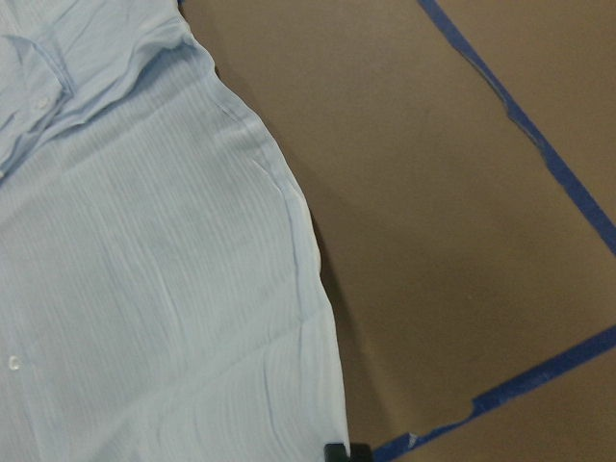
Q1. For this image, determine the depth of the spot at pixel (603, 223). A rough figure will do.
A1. The depth is 26 centimetres.

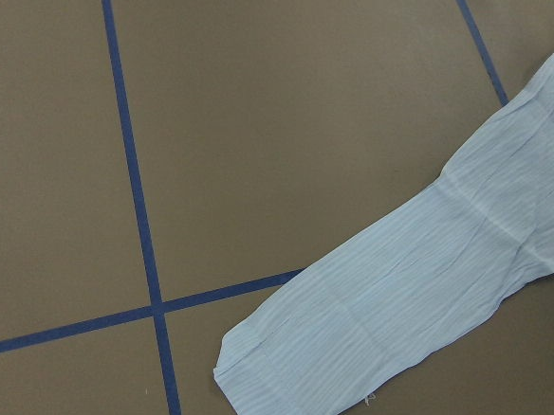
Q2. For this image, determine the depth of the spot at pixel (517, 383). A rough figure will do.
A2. The depth is 40 centimetres.

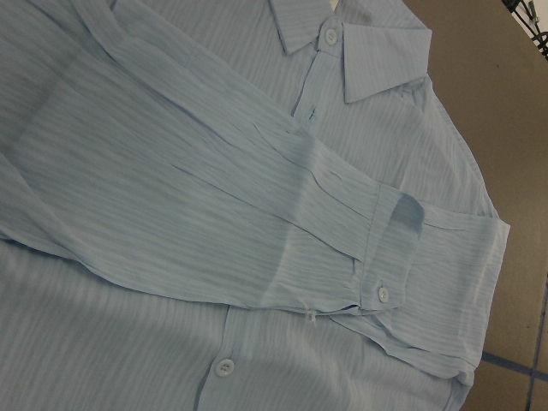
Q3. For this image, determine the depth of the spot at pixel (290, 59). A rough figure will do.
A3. The depth is 30 centimetres.

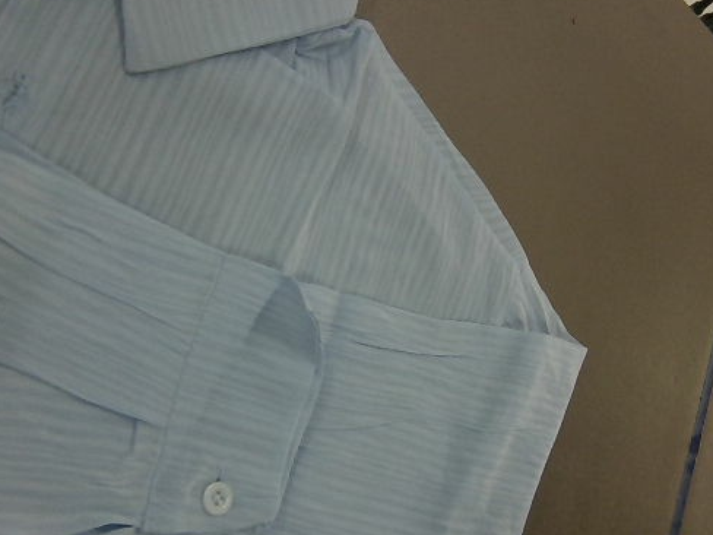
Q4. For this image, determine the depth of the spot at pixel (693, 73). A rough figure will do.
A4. The depth is 46 centimetres.

